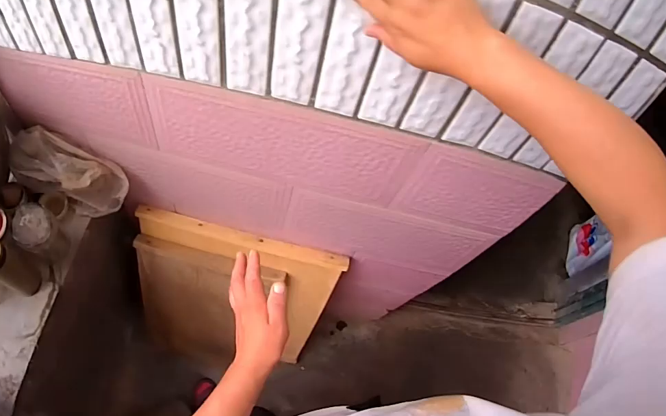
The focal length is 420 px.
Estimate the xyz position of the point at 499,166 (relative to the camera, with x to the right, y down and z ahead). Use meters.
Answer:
(0.244, -0.052, 0.574)

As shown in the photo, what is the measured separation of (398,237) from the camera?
2.710 ft

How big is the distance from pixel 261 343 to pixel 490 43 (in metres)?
0.391

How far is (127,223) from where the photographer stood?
946 millimetres

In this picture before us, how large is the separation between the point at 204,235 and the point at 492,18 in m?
0.721

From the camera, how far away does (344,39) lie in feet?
1.369

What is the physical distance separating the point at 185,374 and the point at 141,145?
972mm

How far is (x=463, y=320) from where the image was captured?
5.010 ft

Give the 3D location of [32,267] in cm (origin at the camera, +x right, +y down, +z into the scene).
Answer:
(-54.0, 13.1, 62.3)

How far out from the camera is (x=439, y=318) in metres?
1.503

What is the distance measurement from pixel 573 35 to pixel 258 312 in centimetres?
46.3

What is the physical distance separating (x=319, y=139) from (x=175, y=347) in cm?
94.8

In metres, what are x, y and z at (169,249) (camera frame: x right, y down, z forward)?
(-0.363, 0.100, 0.893)

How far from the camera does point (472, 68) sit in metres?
0.336

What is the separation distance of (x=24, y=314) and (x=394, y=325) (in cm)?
117.6

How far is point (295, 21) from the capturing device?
40.3 cm

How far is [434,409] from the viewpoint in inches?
13.40

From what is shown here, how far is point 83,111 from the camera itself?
60.8 centimetres
